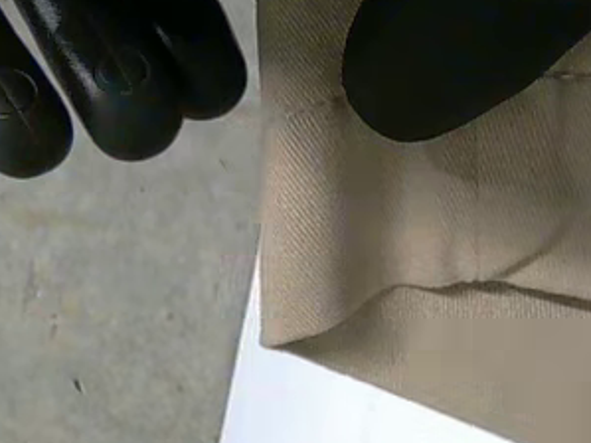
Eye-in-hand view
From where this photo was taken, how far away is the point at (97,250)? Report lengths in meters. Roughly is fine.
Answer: Somewhere near 0.49 m.
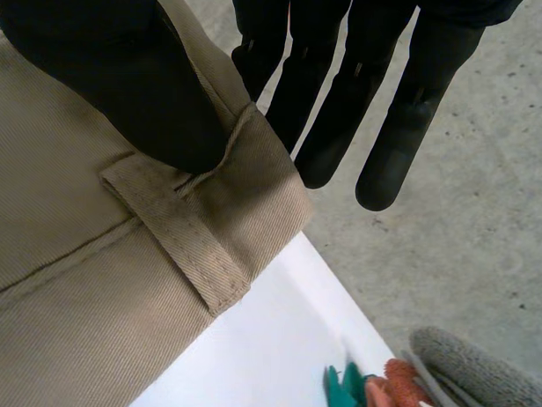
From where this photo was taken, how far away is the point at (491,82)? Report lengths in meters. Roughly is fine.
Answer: Somewhere near 0.47 m.
